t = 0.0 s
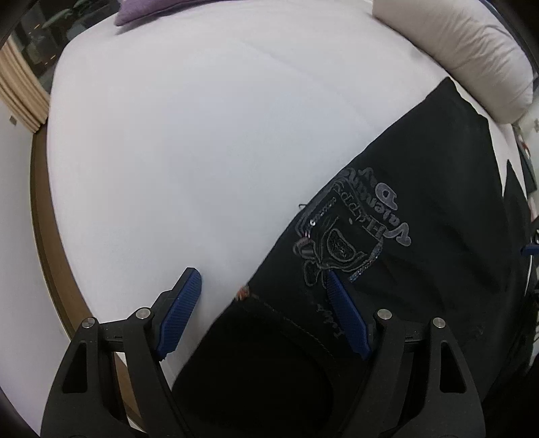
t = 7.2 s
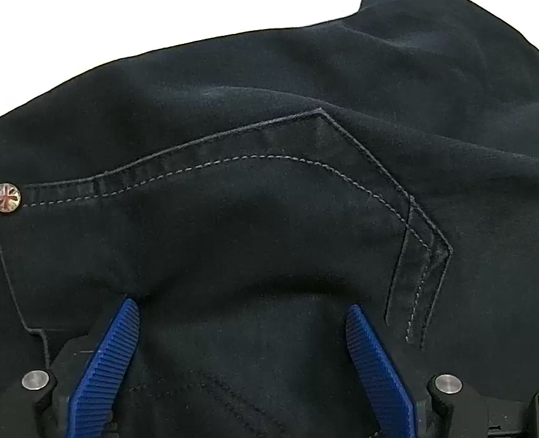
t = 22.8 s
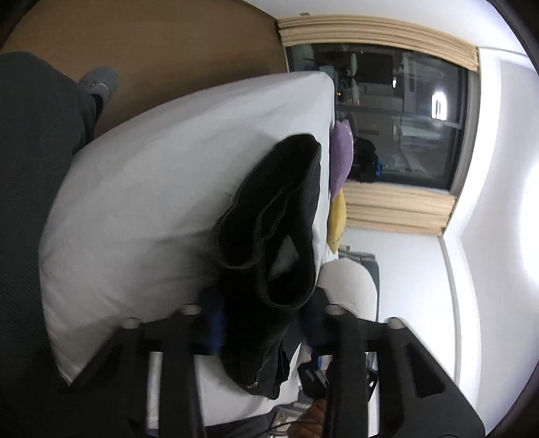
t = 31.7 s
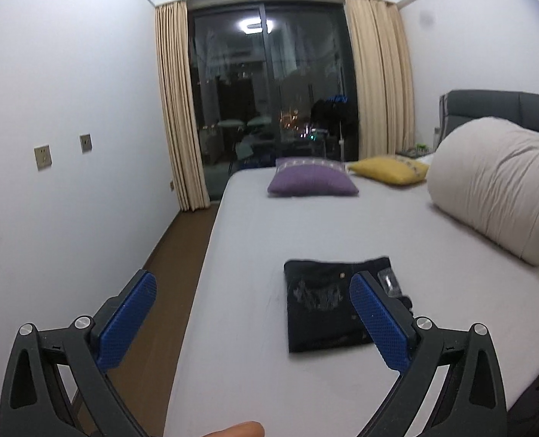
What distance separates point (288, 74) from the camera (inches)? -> 112.2
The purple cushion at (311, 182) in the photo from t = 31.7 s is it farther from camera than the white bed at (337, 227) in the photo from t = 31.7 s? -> yep
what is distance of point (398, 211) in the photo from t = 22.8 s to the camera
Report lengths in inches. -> 125.6
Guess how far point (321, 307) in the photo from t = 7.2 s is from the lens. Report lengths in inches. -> 5.2
